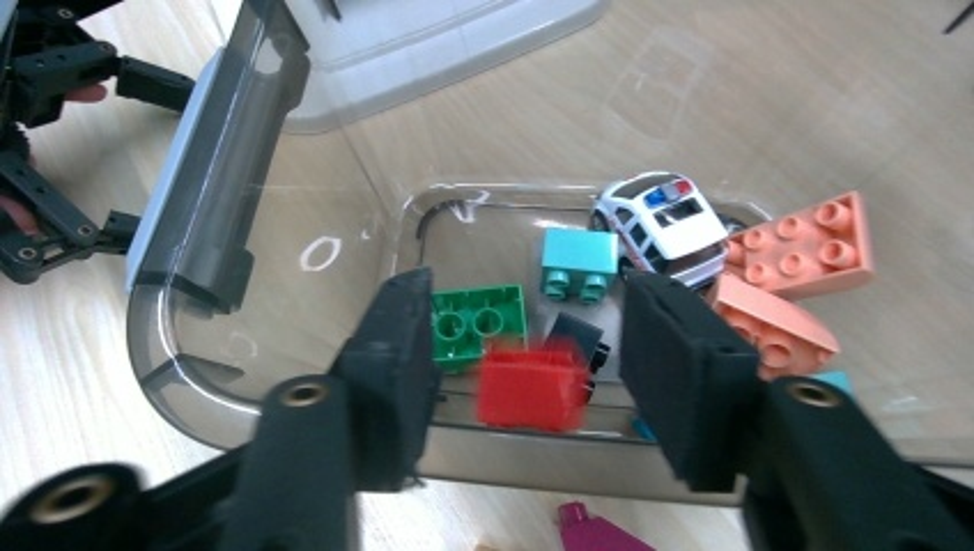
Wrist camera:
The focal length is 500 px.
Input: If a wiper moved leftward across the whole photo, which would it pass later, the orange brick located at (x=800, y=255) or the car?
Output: the car
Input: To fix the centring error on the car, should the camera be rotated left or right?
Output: right
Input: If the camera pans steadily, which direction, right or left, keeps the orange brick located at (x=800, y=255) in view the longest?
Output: right
